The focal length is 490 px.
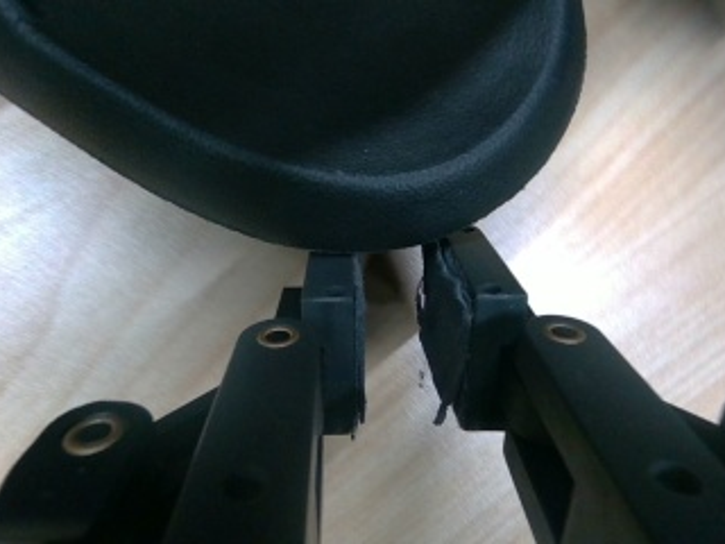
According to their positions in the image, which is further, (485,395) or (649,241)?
(649,241)

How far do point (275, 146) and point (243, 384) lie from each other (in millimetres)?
31

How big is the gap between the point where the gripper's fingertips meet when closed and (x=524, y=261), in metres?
0.031

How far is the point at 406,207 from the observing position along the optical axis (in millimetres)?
68

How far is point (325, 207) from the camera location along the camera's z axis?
2.60 inches

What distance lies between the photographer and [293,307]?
8.5 cm

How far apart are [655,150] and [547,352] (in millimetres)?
87

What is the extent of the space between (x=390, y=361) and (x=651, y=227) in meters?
0.074

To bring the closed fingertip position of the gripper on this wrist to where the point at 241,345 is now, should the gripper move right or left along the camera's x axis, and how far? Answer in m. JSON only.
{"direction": "left", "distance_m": 0.027}

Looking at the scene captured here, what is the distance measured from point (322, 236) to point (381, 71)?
2.6cm

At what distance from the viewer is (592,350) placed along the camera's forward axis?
6.7 centimetres

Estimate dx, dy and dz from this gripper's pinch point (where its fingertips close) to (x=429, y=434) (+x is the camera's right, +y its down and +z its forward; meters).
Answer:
(0.006, 0.031, 0.001)

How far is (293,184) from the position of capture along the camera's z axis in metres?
0.065

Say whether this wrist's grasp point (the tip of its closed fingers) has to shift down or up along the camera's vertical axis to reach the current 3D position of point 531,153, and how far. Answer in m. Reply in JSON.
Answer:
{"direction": "up", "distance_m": 0.025}

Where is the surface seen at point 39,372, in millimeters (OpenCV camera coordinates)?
(-69, 21, 103)

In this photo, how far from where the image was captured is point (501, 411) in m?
0.080

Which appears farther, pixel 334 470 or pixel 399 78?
pixel 334 470

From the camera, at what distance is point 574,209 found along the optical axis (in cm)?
12.1

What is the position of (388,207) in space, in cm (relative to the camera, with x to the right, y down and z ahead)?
(0.4, -0.9, 6.7)

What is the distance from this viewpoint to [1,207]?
0.104 m

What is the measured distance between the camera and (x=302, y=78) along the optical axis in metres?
0.070

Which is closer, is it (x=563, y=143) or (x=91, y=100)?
(x=91, y=100)

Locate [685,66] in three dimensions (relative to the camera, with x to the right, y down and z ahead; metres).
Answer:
(0.084, -0.053, 0.127)

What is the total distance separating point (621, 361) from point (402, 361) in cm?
5.5

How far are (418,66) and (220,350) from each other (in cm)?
7.2
